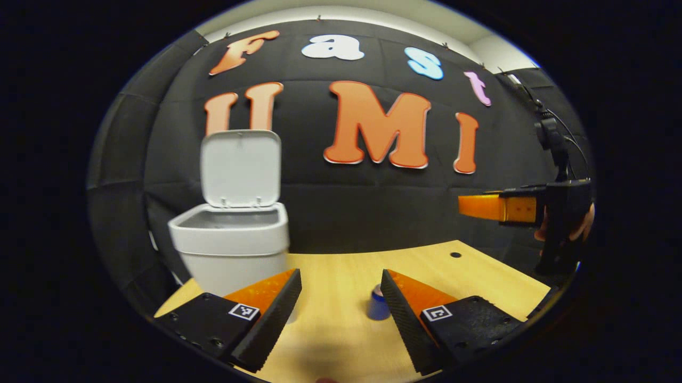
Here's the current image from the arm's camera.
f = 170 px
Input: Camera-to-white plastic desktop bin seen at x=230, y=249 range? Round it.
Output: Seen from the camera, the white plastic desktop bin seen at x=230, y=249 lies at a depth of 20 centimetres.
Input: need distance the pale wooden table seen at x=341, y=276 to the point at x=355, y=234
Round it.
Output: From the pale wooden table seen at x=341, y=276 to the point at x=355, y=234 it is 18 centimetres.
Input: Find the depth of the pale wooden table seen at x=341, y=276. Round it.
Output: Judging by eye, the pale wooden table seen at x=341, y=276 is 46 centimetres from the camera.
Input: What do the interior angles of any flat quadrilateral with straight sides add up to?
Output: They add up to 360 degrees.
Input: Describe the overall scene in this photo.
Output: A fisheye view shows a pale wooden table with a white open-lidded bin and a small blue object on it, seen between two gripper fingers with orange parts. Behind the table, large colourful letters hang on a black cloth backdrop. Another device with an orange tip is visible on the right.
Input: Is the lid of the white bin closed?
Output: No, the lid is standing open.
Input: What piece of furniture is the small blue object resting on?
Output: Table
